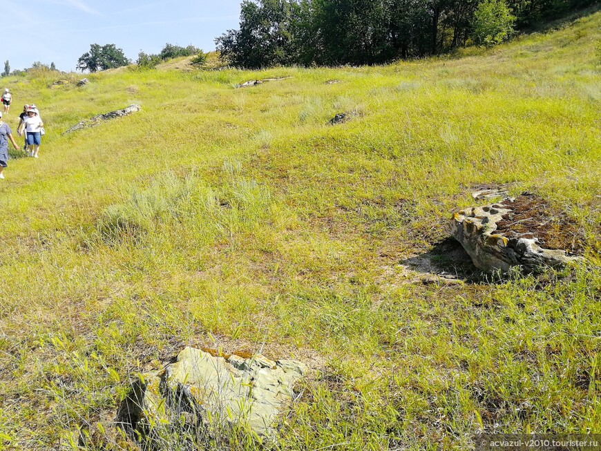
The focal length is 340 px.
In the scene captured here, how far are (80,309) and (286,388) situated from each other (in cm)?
238

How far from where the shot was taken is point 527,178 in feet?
18.6

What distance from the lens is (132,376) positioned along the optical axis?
2629 millimetres

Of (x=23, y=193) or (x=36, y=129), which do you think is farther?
(x=36, y=129)

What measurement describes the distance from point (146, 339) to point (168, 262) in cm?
154

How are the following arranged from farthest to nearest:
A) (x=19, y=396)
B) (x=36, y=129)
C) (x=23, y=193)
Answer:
(x=36, y=129) > (x=23, y=193) > (x=19, y=396)

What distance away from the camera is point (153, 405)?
2.22 m

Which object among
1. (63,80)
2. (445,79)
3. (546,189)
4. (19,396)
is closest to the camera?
(19,396)

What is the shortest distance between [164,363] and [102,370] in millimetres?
487

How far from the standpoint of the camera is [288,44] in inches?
1390

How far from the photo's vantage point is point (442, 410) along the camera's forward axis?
2160 mm

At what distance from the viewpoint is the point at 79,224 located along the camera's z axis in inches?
227

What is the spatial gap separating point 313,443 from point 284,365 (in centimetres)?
66

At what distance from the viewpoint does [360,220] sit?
5.44m

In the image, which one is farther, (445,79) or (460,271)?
(445,79)

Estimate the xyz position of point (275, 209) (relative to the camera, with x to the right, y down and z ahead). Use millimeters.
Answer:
(-412, -267, 5766)

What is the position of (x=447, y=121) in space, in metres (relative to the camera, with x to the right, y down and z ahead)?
(3.54, -2.50, 8.29)

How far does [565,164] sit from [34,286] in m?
7.95

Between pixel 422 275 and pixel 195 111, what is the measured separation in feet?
43.9

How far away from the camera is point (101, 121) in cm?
1527

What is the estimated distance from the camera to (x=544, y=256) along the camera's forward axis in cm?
331

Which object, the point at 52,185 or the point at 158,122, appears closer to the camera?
the point at 52,185

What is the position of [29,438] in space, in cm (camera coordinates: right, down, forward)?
(-177, 139, 224)
